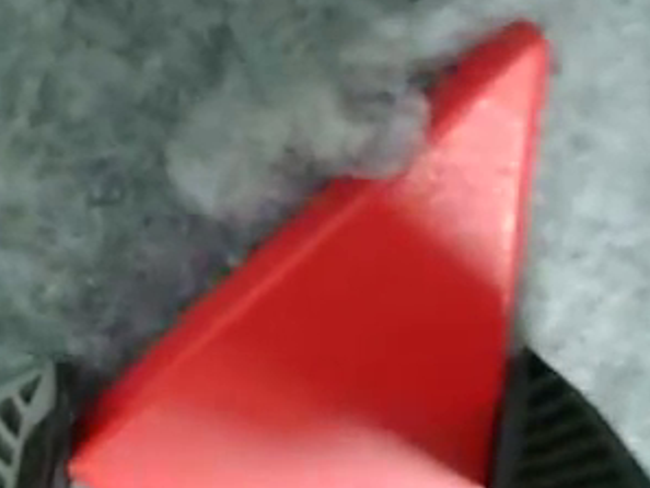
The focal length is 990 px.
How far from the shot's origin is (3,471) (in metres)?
0.10

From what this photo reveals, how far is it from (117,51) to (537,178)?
4.8cm

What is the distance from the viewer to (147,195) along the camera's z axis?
4.30 inches

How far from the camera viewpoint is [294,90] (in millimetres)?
106

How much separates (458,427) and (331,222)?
30 millimetres

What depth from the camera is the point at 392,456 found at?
0.391 feet

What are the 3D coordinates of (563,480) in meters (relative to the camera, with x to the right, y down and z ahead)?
(0.024, 0.024, 0.102)

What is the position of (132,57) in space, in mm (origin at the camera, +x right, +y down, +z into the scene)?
(-20, -20, 103)

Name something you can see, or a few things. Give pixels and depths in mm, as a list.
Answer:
- red triangle (355, 405): 116 mm

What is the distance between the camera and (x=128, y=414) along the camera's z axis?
11.3 cm

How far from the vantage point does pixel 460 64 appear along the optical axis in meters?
0.11

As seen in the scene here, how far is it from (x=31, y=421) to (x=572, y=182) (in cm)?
6.6

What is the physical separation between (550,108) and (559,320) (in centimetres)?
2.6

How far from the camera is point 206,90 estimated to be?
0.10 m

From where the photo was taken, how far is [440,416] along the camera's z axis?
0.387 ft
